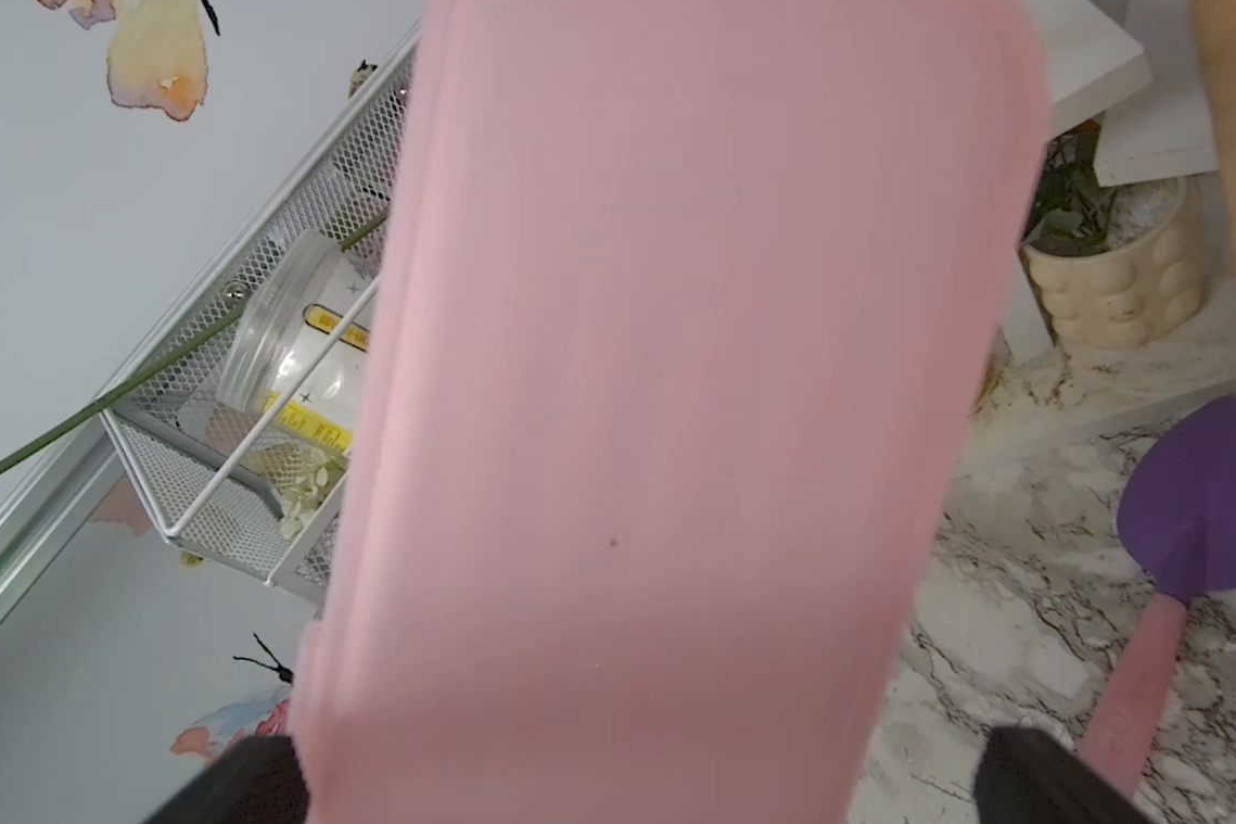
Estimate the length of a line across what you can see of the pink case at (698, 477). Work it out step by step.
Physical size ≈ 7.2 cm
Edge pixels: (364, 412), (934, 523)
Size in the image = √((934 - 364)² + (523 - 412)²) = 581 px
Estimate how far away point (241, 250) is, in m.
0.377
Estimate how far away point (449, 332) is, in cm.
8.4
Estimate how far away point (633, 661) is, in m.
0.094
